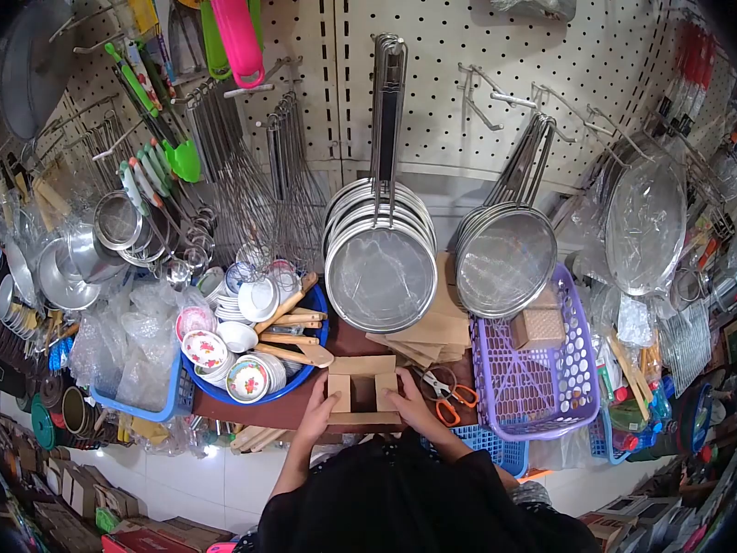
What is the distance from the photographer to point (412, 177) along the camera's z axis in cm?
53.0

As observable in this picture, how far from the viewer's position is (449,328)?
0.538m

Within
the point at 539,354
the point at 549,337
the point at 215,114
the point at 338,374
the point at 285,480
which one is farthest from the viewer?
the point at 539,354

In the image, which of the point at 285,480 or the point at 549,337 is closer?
the point at 285,480

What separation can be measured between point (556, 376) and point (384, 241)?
0.625m

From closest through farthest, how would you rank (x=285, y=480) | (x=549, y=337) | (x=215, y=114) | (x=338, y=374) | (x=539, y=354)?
1. (x=215, y=114)
2. (x=285, y=480)
3. (x=338, y=374)
4. (x=549, y=337)
5. (x=539, y=354)

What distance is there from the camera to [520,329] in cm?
63.9

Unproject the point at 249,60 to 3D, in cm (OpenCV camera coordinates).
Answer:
(-9.4, -17.5, 16.4)

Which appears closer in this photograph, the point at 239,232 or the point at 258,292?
the point at 258,292

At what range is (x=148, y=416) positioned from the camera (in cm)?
45.2

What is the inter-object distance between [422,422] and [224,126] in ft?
1.830

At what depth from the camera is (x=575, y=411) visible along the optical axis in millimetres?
498

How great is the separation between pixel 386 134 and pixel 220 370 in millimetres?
506

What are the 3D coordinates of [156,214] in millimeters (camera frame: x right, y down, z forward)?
(-348, -103, 362)

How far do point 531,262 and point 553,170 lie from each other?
186 millimetres

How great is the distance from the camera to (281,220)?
1.835 feet

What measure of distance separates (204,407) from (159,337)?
20.8 centimetres

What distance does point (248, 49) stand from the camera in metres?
0.156

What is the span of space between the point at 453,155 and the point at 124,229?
0.571 m

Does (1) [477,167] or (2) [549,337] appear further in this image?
(2) [549,337]

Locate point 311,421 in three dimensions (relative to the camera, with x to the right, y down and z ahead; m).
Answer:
(-0.098, 0.254, 0.444)

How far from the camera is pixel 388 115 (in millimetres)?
265

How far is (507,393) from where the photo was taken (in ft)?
1.978
